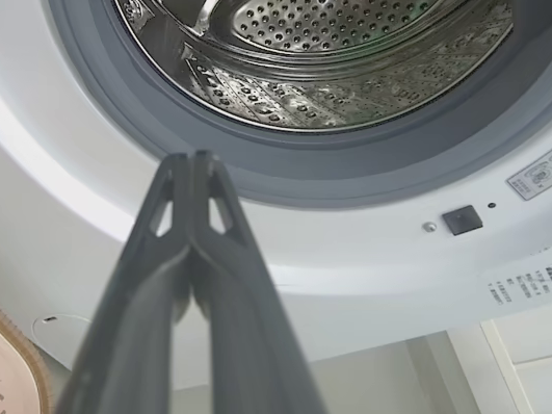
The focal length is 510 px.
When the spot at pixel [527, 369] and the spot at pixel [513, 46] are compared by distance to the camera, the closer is the spot at pixel [513, 46].
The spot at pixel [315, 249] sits 43.8 centimeters from the camera.
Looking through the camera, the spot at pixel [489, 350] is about 199.5 centimeters away.
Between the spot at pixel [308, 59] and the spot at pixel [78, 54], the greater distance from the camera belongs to the spot at pixel [308, 59].
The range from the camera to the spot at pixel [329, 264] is 44.5 centimeters.
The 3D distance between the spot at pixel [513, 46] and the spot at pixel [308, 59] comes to 41.1 centimeters.
